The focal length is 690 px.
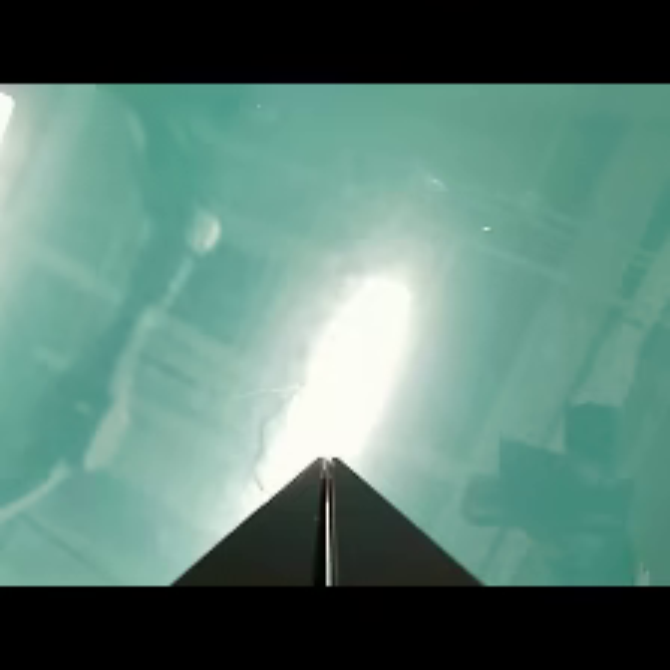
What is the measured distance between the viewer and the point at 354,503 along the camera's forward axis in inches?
5.36

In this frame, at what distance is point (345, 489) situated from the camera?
0.474ft

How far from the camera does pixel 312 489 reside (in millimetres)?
145

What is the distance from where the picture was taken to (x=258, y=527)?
0.125 m

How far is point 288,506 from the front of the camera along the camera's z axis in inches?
5.32

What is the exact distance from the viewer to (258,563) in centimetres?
11.1

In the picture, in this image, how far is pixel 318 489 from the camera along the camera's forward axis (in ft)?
0.478

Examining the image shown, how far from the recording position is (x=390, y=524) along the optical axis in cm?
12.6

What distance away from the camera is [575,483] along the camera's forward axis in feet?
1.018
